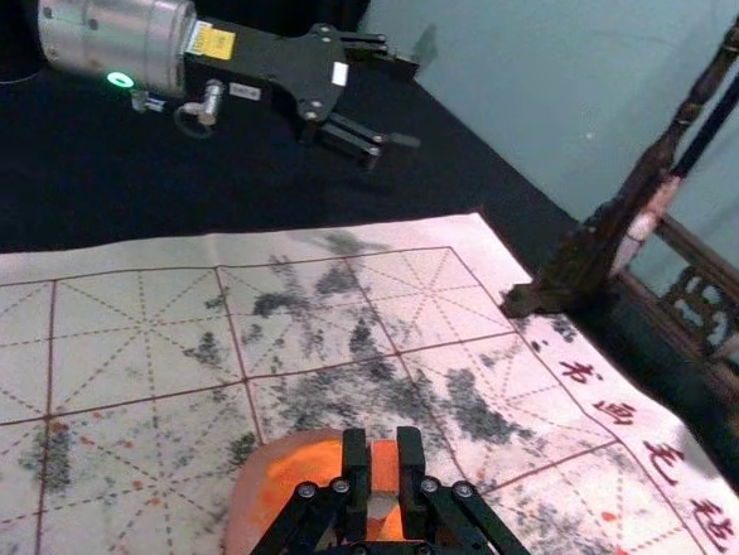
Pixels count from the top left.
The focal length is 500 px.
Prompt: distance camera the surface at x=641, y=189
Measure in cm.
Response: Close to 31.1 cm.

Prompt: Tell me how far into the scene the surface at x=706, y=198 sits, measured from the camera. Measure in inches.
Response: 15.5 in or so.

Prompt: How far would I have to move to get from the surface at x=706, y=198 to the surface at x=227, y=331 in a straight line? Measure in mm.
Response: Around 376 mm, point to point.

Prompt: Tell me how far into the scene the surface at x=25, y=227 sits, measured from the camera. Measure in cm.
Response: Looks like 33.5 cm.

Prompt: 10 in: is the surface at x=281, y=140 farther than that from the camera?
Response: yep

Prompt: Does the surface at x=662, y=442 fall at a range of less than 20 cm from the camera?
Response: nope

